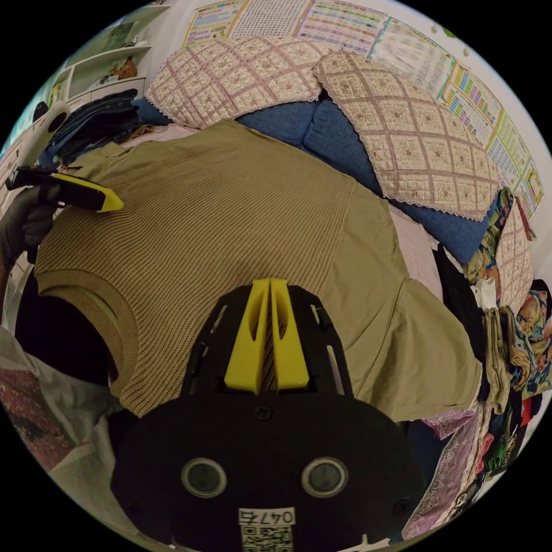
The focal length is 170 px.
From the camera, how far is the spot at (148,174) (cm)? Roughly is fine.
The spot at (148,174) sits about 29 centimetres away.
From the camera, how far is the spot at (153,321) (cm)? Roughly is fine.
The spot at (153,321) sits about 17 centimetres away.
From the camera, how far is the spot at (382,391) (cm)? Roughly is fine.
The spot at (382,391) sits about 20 centimetres away.
From the camera, how far is the spot at (199,141) (cm)? Roughly is fine.
The spot at (199,141) sits about 45 centimetres away.
